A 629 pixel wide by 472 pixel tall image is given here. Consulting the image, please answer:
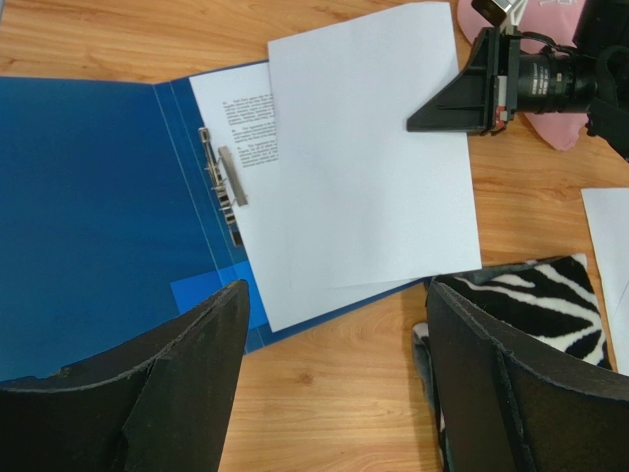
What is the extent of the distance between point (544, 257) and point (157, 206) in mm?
480

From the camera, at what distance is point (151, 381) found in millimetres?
73

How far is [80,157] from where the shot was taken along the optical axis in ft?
1.498

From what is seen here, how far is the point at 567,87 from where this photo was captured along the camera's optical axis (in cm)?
40.0

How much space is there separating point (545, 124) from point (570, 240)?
161mm

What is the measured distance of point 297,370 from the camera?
0.454 metres

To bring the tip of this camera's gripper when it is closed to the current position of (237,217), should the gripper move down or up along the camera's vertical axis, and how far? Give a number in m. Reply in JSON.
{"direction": "up", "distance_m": 0.040}

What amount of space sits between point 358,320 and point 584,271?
0.963ft

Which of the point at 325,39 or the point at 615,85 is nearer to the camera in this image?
the point at 615,85

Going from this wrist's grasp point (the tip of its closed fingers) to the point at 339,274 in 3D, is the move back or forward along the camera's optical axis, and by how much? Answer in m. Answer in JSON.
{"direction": "forward", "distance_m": 0.327}

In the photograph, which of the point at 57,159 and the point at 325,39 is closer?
the point at 57,159

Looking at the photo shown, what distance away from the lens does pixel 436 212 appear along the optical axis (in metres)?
0.458

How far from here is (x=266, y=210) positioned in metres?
0.482

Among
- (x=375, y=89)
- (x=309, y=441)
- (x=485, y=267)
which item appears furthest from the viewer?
(x=485, y=267)

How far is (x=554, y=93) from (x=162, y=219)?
41.9 cm

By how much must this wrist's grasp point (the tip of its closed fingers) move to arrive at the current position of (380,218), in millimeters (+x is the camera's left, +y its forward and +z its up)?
(-65, 320, 39)

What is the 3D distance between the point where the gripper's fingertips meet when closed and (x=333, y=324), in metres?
0.332

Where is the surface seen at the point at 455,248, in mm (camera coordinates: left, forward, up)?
(-154, 454, -13)

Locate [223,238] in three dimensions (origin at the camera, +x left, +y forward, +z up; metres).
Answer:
(0.098, 0.467, -0.003)

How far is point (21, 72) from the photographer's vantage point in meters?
0.465

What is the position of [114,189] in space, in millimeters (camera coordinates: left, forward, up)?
(209, 456, 48)

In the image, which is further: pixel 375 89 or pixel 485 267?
pixel 485 267

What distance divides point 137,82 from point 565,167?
1.851 feet

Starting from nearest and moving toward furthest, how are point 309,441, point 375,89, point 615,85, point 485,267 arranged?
point 615,85
point 309,441
point 375,89
point 485,267

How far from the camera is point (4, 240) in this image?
427 mm

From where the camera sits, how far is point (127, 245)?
1.468 feet

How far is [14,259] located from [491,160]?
1.828 ft
